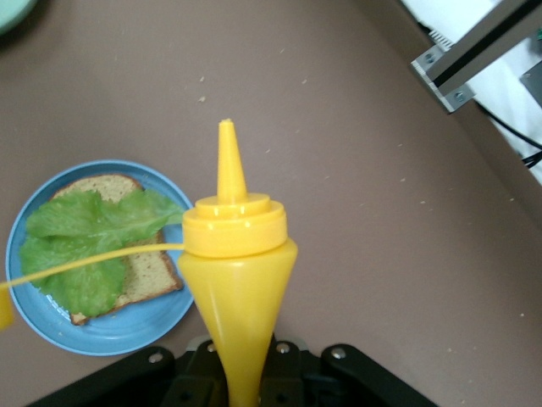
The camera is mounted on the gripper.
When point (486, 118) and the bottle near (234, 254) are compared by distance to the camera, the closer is the bottle near (234, 254).
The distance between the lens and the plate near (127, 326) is 349 mm.
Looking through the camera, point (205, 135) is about 391 mm away.
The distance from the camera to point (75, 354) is 353 mm.
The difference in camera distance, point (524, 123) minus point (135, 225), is 64 mm.
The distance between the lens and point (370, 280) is 378 mm.
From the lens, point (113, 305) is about 339 mm away.
